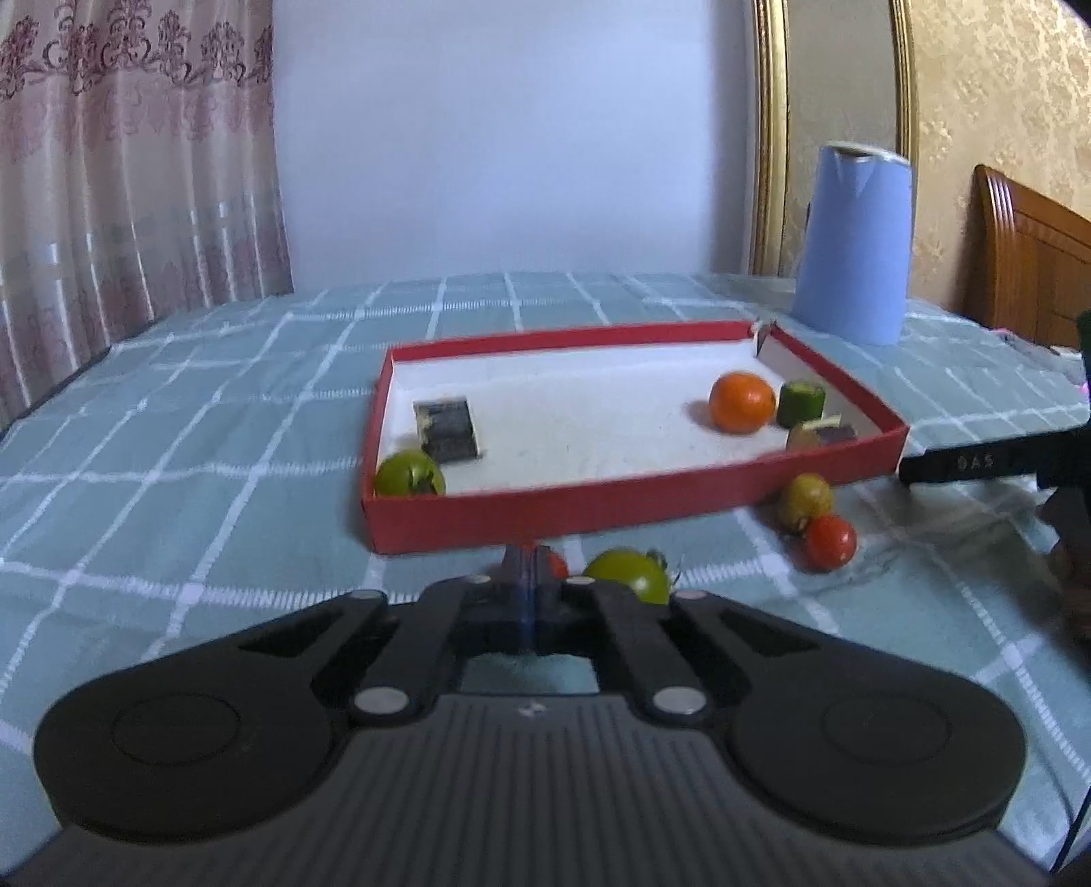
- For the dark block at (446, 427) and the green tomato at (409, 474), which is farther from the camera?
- The dark block is deeper.
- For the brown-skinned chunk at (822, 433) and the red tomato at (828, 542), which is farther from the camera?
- The brown-skinned chunk is deeper.
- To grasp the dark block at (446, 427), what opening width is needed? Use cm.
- 3.0 cm or so.
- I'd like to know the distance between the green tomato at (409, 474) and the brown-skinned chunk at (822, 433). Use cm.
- That's roughly 21.8 cm.
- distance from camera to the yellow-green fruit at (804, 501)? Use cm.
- The yellow-green fruit at (804, 501) sits about 21.8 cm away.
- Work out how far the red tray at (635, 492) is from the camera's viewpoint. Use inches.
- The red tray at (635, 492) sits about 8.8 in away.
